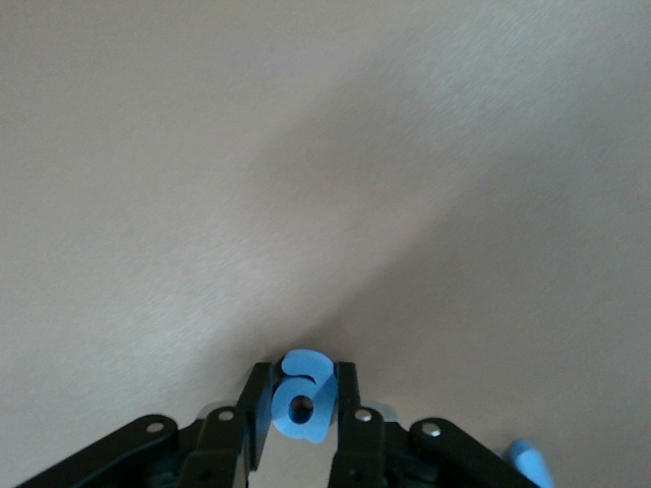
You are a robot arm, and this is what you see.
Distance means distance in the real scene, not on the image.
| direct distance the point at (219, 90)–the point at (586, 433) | 20.2 cm. |
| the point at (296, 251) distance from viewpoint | 15.8 cm. |
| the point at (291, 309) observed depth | 15.9 cm. |
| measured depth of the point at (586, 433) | 15.9 cm. |
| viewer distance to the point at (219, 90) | 15.5 cm. |
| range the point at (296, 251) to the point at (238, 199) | 3.1 cm. |
